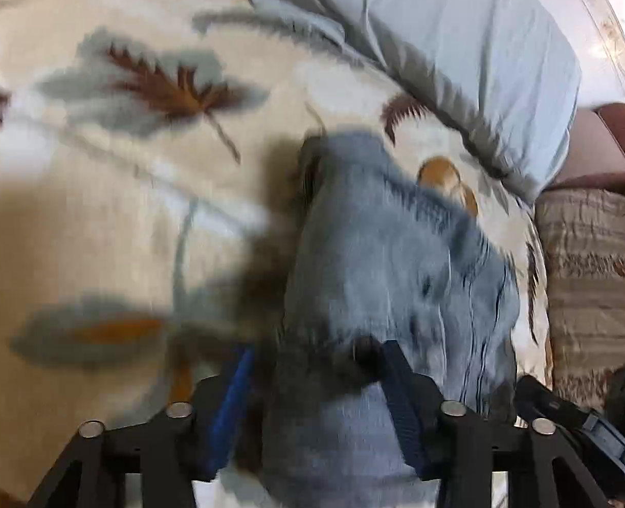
Seen from the camera, the light blue pillow @ (444,37) lies at a depth of 0.386m.
In camera coordinates, the spot at (442,275) has a depth of 0.215m.
The grey-blue denim pants @ (378,287) and the light blue pillow @ (444,37) are 0.462m apart.
Measured from the camera, the spot at (473,347) sits behind the grey-blue denim pants @ (378,287) by 0.055m.
The front-to-back separation from the spot at (296,342) back to the spot at (533,369) is 0.312m.
Of the spot at (578,200) and the cream leaf-patterned blanket @ (72,204), the one in front from the camera's view is the cream leaf-patterned blanket @ (72,204).
The spot at (331,85) and the cream leaf-patterned blanket @ (72,204) are 0.297m apart.
When the spot at (331,85) and the spot at (156,95) are compared by distance to the camera, the closer is the spot at (156,95).
